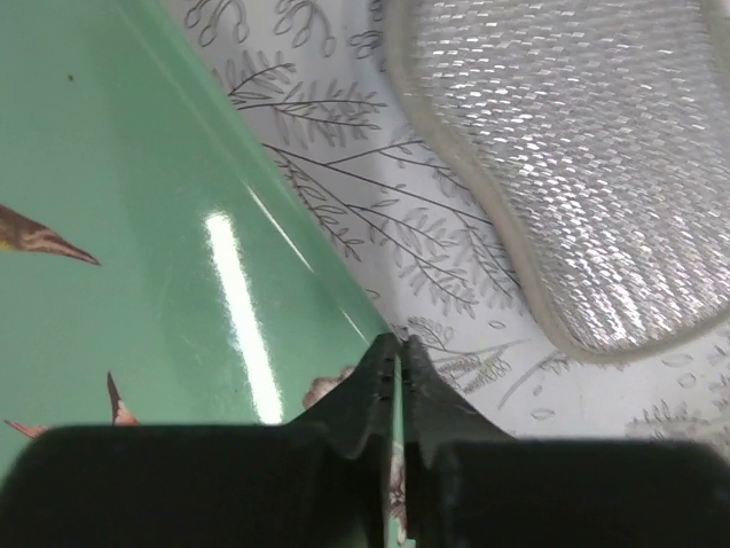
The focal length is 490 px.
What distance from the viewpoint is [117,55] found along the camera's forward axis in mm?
136

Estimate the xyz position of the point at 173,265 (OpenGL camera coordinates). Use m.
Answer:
(-0.059, 0.003, -0.157)

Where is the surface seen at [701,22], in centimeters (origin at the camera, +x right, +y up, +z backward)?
(8.9, 6.6, -12.3)

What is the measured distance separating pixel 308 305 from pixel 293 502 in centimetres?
13.2

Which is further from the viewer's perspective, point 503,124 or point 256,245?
point 256,245

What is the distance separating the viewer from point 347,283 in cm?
16.2

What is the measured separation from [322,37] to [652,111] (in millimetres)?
94

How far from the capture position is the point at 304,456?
0.114 ft

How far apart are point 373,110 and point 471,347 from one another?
8.7 cm

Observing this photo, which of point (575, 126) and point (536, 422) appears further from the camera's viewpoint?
point (536, 422)

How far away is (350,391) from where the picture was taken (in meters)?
0.096

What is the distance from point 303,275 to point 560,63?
0.097 m

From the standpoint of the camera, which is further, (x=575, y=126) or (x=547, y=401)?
(x=547, y=401)

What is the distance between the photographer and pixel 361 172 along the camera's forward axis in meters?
0.151

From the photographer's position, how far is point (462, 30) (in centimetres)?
12.4

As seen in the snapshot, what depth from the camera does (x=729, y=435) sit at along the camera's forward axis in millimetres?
194

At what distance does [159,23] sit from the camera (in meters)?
0.133

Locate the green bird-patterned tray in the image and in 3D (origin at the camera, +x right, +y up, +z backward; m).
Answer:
(88,228), at (-0.081, 0.013, -0.152)
